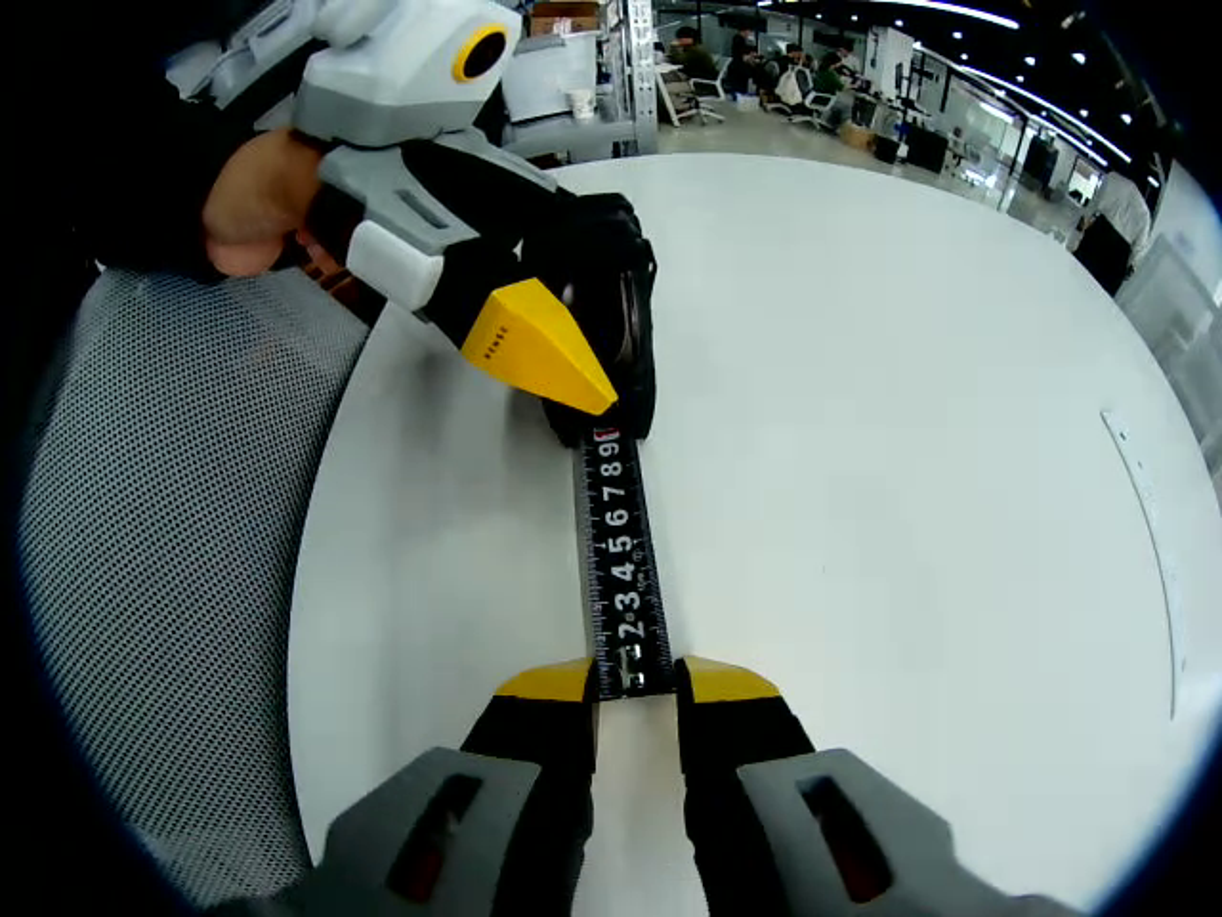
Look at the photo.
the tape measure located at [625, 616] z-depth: 12 cm
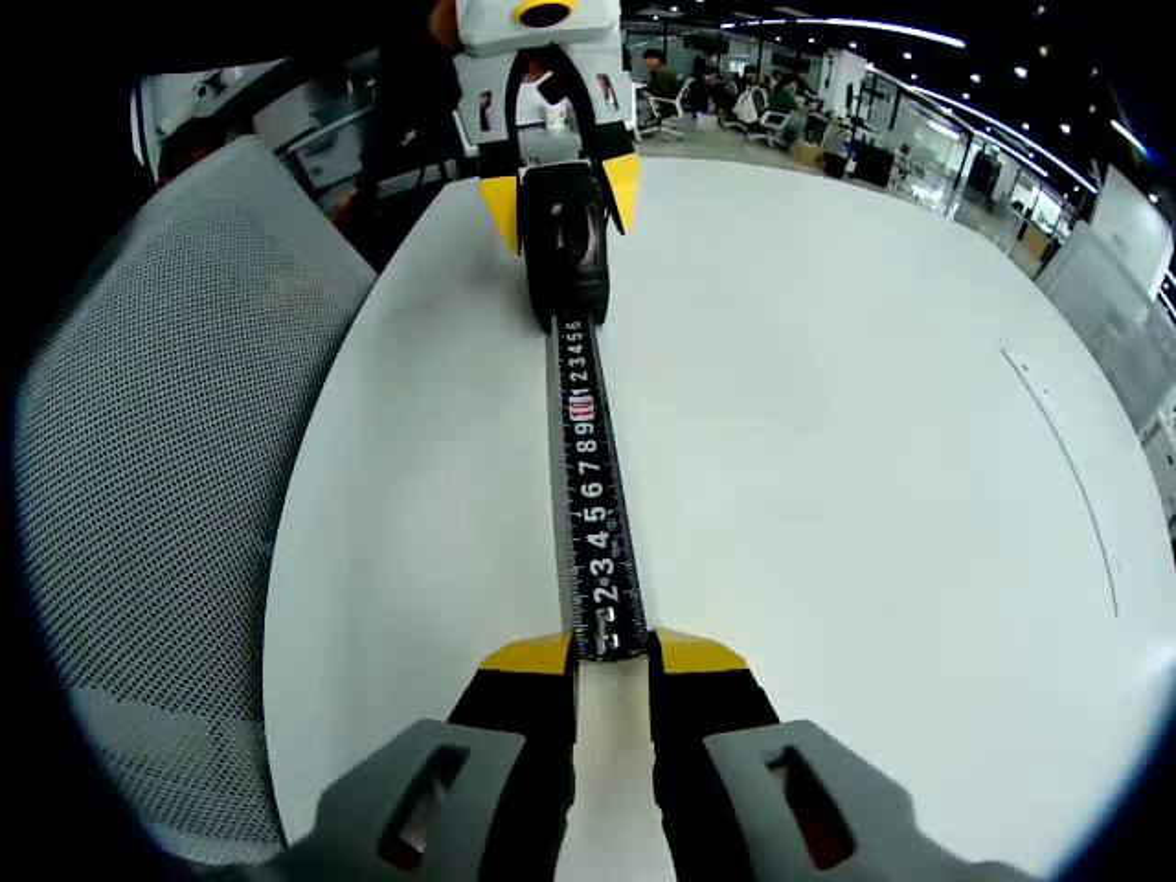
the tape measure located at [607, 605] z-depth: 12 cm
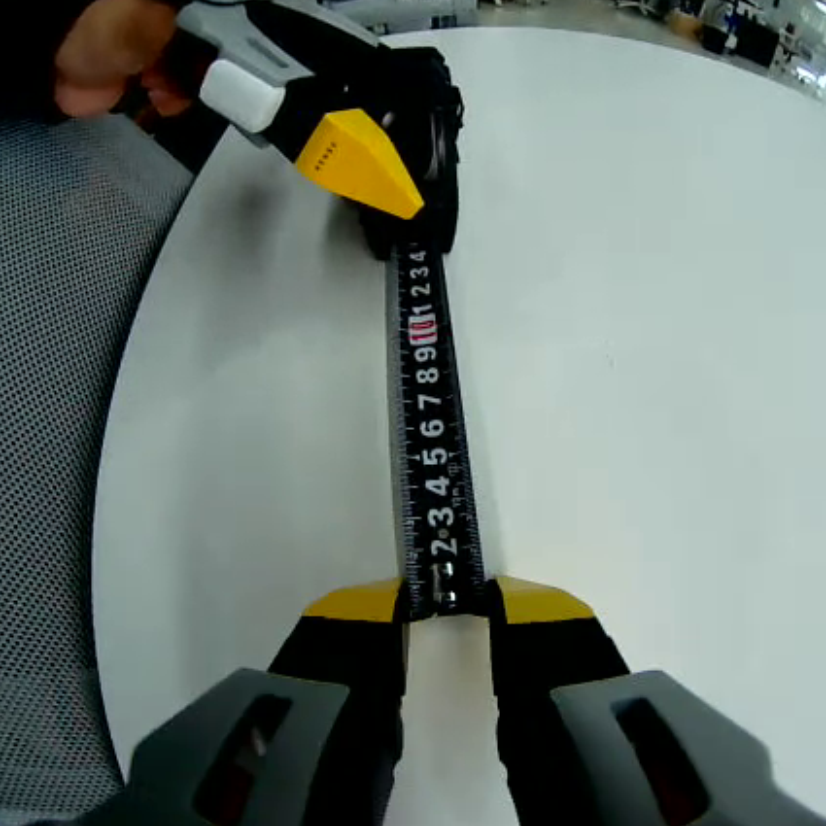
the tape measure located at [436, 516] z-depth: 12 cm
